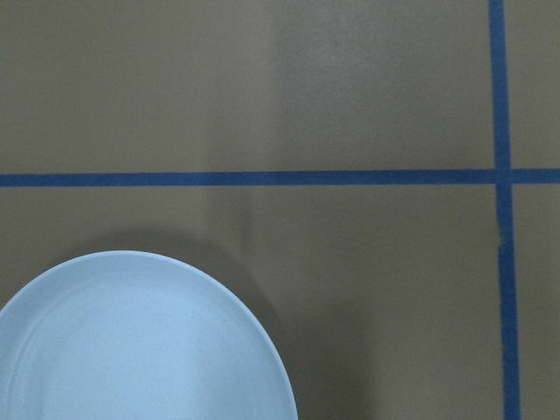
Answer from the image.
How far apart, point to point, are the point at (268,137) and the point at (167,297)? [inches] Return JSON. Answer: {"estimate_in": 5.2}
What's the distance from my viewpoint to the point at (268,137)? [inches] Return JSON. Answer: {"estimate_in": 11.3}
What is the depth value of the point at (214,209)? [inches] Return JSON. Answer: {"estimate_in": 11.3}
Tell me how far into the scene the point at (43,276) sits, measured from the camera. [inches] Return JSON. Answer: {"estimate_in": 10.6}
how far away is the point at (424,82) from the point at (43,276)
[inches] Return JSON. Answer: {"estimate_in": 11.3}
What's the depth to the point at (167,297)? [inches] Return JSON. Answer: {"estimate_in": 11.0}
how far away is the point at (59,240) from the camera in this shot
[inches] Return JSON. Answer: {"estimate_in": 11.9}
